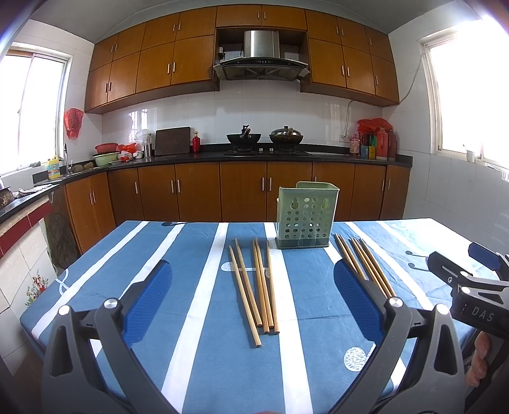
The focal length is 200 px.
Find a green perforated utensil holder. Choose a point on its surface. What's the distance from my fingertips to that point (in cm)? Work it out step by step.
Where the fingertips would meet: pixel (253, 258), depth ≈ 13.1 cm
Green perforated utensil holder: pixel (306, 207), depth ≈ 40.7 cm
Forward = object depth - fingertip depth = 40.7 - 13.1 = 27.6 cm
Right of the fingertips ≈ 11.2 cm
Down from the fingertips ≈ -3.5 cm
Straight-line distance = √(forward² + right² + down²) = √(27.6² + 11.2² + (-3.5)²) = 30.0 cm
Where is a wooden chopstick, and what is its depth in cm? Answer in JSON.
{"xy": [235, 267], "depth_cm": 36.2}
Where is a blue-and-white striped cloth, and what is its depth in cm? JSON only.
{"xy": [197, 351], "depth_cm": 18.6}
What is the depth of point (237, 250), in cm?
43.2
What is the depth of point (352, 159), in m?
1.556
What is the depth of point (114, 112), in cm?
181.5
